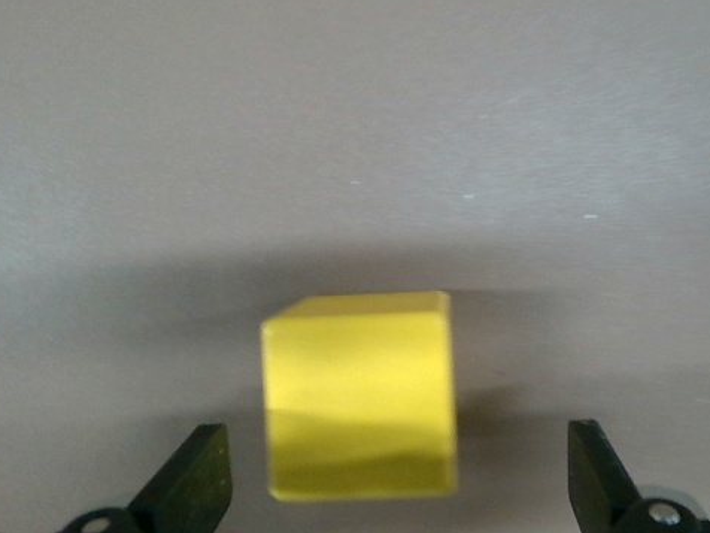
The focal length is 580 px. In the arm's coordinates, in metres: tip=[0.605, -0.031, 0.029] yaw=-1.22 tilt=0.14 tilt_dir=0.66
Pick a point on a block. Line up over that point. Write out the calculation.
Block: pixel (357, 397)
Going straight down, the gripper lands at: (399, 436)
Offset right in the picture ≈ -0.010 m
Offset up in the picture ≈ 0.013 m
Picture right, in the arm's axes = (cos(yaw), sin(yaw)) = (cos(-1.22), sin(-1.22)) = (0.344, -0.939)
Picture up, in the arm's axes = (-sin(yaw), cos(yaw)) = (0.939, 0.344)
Move = offset right × picture right + offset up × picture up = -0.010 × (0.344, -0.939) + 0.013 × (0.939, 0.344) = (0.009, 0.014) m
New position = tip + move = (0.605, -0.031) + (0.009, 0.014) = (0.614, -0.017) m
Distance to move = √(0.009² + 0.014²) = 0.017 m
Lined up already (within 0.02 m)? 0.017 < 0.02, so yes
